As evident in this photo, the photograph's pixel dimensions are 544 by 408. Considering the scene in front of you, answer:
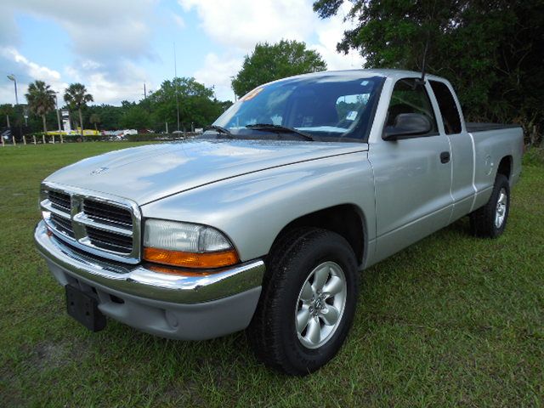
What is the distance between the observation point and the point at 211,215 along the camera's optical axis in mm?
1641

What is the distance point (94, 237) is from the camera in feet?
6.38

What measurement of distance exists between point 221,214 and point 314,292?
769 millimetres

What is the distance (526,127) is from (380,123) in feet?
42.6

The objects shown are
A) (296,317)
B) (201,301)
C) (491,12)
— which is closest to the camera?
(201,301)

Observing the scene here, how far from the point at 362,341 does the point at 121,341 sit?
1.51 meters

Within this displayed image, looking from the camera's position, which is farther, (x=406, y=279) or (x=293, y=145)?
(x=406, y=279)

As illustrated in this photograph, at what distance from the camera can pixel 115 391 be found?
2.06 m

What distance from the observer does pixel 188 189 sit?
177cm

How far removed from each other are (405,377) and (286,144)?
1495mm

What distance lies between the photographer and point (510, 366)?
84.5 inches

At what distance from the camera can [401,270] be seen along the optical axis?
353 cm

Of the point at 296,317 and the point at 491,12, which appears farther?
the point at 491,12

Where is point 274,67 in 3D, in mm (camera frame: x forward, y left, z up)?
(52000, -391, 17919)

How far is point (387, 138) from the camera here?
8.50 ft

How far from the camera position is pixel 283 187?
6.25 feet

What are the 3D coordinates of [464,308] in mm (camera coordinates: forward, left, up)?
(2789, -1356, -740)

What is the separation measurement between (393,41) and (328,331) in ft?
40.3

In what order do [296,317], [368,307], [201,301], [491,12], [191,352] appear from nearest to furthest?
[201,301]
[296,317]
[191,352]
[368,307]
[491,12]

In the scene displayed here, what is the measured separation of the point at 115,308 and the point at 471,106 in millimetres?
13202

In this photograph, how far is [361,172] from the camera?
231 centimetres

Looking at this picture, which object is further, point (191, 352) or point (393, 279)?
point (393, 279)

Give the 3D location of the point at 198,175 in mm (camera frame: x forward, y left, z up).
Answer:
(1873, 348, 135)
